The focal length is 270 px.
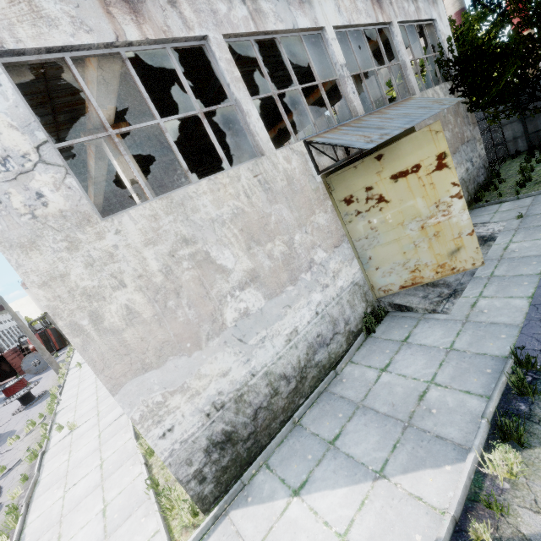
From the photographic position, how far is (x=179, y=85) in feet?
35.9

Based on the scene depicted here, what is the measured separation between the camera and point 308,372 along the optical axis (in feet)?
21.4

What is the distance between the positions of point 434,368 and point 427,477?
2.14m

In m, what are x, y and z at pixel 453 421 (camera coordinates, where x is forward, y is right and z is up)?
(4.39, 2.97, -2.45)

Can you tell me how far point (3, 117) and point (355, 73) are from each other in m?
9.09

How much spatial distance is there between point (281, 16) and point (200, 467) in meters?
10.4

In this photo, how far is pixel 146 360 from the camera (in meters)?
4.60

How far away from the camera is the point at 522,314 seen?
223 inches

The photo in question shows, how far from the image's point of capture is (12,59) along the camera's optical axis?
4035mm

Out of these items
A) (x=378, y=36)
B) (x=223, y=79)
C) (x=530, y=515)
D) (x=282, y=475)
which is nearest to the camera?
(x=530, y=515)

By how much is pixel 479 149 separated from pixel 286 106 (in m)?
13.2

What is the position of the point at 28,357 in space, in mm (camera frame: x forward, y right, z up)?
(25875, -23166, -8288)

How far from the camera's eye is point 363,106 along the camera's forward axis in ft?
46.3

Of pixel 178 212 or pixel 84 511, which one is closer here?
pixel 178 212

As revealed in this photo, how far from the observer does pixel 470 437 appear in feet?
13.4

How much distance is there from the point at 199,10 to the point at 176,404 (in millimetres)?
7830

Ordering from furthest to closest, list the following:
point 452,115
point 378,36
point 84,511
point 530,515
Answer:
point 452,115 → point 378,36 → point 84,511 → point 530,515

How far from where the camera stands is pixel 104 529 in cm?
575

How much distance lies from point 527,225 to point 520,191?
391 centimetres

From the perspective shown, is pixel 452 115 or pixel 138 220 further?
pixel 452 115

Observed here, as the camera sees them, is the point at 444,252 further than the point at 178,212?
Yes

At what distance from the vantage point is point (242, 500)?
4.87 meters

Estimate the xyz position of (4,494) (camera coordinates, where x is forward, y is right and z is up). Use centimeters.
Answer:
(895, -880, -743)
